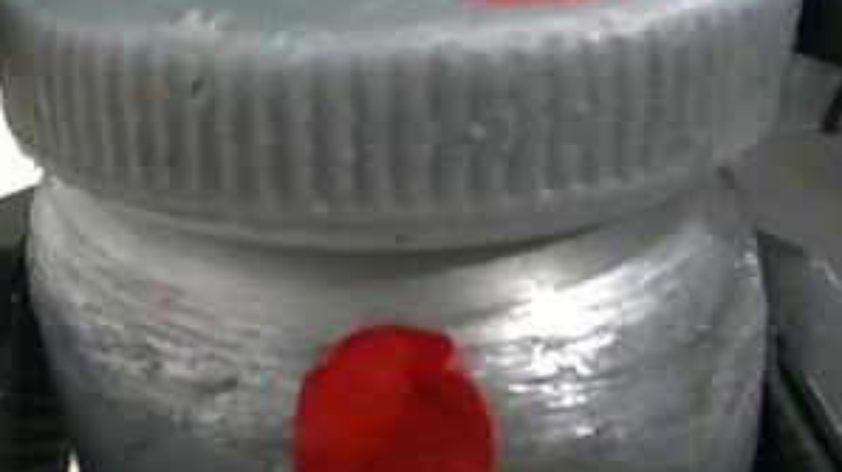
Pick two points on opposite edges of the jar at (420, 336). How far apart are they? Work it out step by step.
Real size ≈ 4.3 cm
Edges: (46, 336), (764, 336)
Size in pixels = 764 - 46 = 718 px
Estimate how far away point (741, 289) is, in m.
0.065
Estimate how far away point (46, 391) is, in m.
0.078
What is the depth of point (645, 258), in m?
0.061
